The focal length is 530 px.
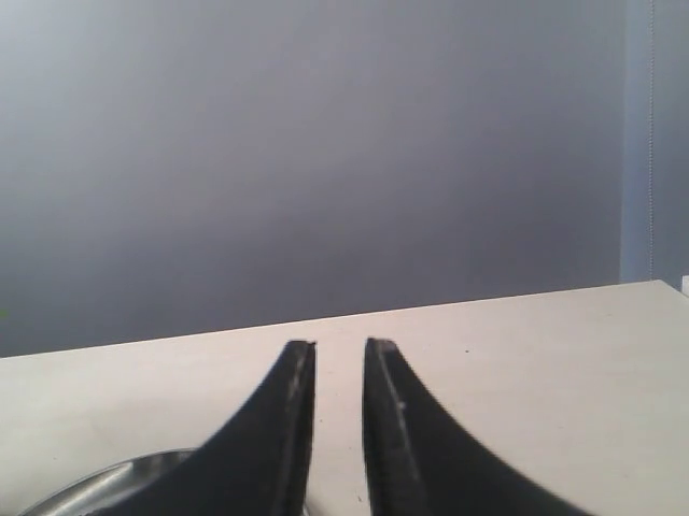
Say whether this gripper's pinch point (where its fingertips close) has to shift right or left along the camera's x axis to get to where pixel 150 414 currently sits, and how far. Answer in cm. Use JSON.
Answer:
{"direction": "left", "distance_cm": 19.9}

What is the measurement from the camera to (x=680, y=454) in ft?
1.33

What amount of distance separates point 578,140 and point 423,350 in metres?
0.49

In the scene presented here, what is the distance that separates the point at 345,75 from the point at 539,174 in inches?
14.32

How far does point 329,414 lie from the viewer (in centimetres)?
51.0

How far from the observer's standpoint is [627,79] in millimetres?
842

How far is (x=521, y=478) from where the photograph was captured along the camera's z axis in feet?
0.23

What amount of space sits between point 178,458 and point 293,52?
617 millimetres

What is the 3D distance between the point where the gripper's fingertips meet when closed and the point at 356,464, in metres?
0.36

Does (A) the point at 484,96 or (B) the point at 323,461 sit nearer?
(B) the point at 323,461

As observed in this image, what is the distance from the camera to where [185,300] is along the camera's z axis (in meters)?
1.00

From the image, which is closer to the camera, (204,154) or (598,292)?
(598,292)

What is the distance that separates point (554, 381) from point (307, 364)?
47.6cm

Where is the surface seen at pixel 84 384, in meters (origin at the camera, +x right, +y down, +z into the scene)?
(-0.305, 0.175, 0.632)

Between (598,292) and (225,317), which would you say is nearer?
(598,292)

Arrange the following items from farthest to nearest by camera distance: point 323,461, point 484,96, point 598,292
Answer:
point 484,96
point 598,292
point 323,461

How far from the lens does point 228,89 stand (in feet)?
2.84

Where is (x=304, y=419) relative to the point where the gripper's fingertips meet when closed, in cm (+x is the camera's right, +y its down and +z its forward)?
(-0.6, 0.0, -2.8)

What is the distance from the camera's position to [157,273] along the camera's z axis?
98.2cm

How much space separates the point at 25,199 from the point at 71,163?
0.11 m

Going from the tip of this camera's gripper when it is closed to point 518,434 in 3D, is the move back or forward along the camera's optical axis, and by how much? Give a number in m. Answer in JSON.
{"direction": "forward", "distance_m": 0.329}

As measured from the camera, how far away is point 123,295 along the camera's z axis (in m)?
1.00

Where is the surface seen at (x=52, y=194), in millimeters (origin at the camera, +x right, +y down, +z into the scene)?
(-507, -74, 934)

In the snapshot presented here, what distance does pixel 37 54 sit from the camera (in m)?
0.85

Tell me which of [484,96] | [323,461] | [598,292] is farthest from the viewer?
[484,96]

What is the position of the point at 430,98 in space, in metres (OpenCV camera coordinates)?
(0.141, -0.223, 0.858)

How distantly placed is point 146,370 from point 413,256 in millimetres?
500
